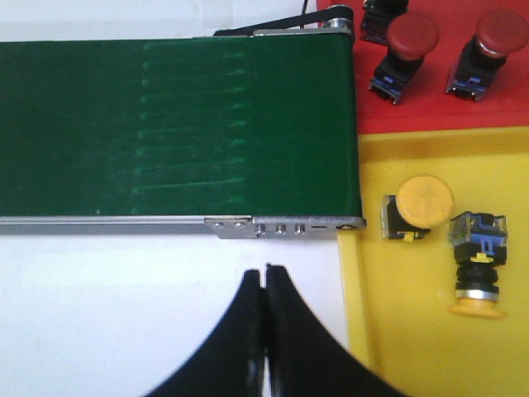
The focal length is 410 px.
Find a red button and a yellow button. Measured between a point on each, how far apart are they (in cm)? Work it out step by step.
Red button: at (412, 32), depth: about 30.8 cm
Yellow button: at (425, 198), depth: about 27.4 cm
Gap in the image plane: about 12.4 cm
Depth gap = 30.8 - 27.4 = 3.4 cm
Distance = sqrt(gap in the image plane^2 + depth gap^2) = sqrt(12.4^2 + 3.4^2) = 12.9 cm
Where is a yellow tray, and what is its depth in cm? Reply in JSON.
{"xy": [432, 351], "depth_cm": 31.7}
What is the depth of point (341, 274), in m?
0.32
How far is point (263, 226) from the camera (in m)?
0.29
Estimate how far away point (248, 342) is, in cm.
7.6
